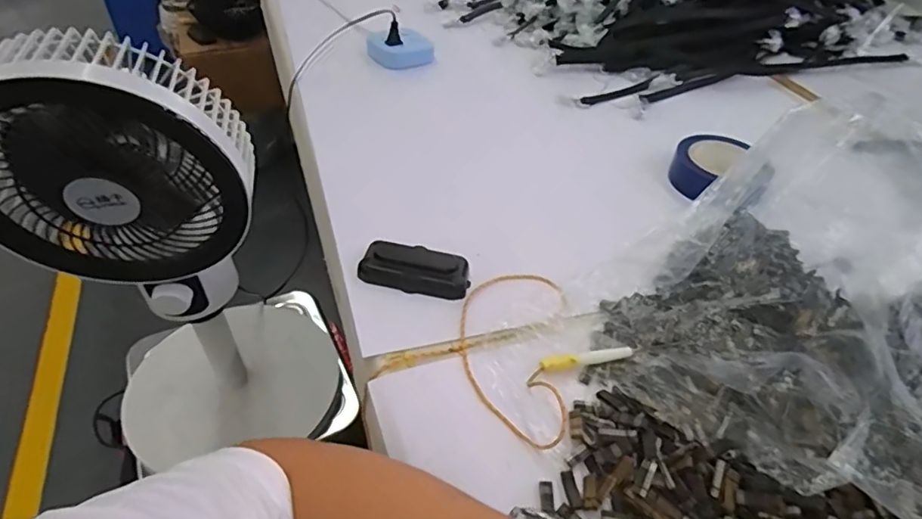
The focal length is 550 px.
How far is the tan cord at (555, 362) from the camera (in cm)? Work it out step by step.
Edges: (459, 323), (569, 417)
True span ≈ 12.8 cm
Apparent span = √((569 - 459)² + (417 - 323)²) = 145 px
Depth = focal length · true span / apparent span = 550 · 12.8 / 145 = 48.6 cm
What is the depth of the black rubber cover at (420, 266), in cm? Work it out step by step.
Edges: (358, 263), (470, 282)
True span ≈ 11.4 cm
Apparent span = √((470 - 358)² + (282 - 263)²) = 114 px
Depth = focal length · true span / apparent span = 550 · 11.4 / 114 = 55.0 cm
